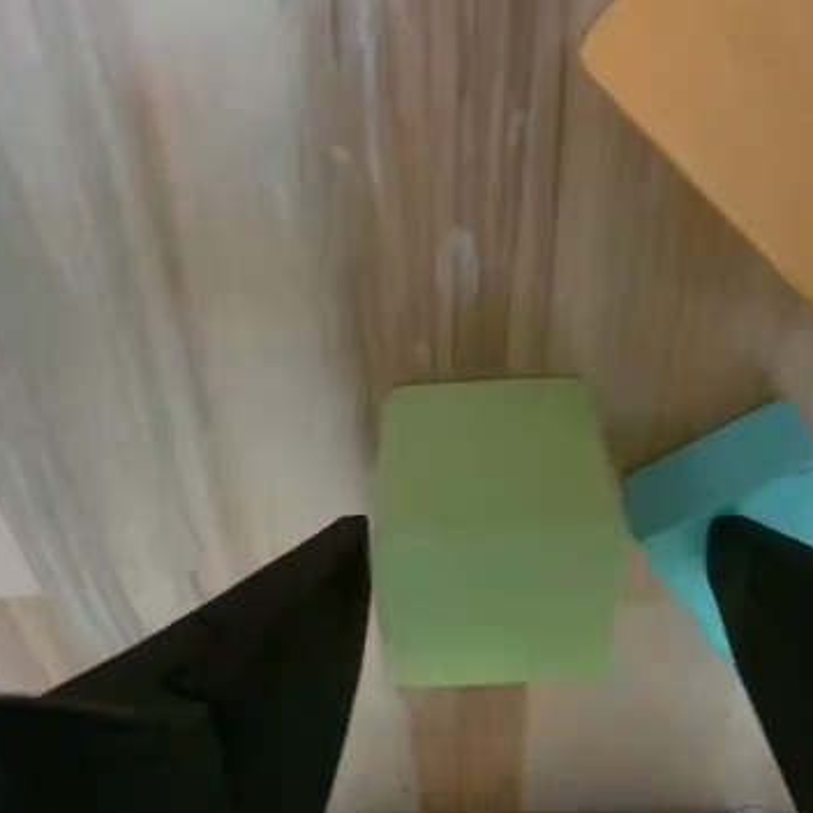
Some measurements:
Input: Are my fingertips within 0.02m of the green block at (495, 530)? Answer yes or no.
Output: No.
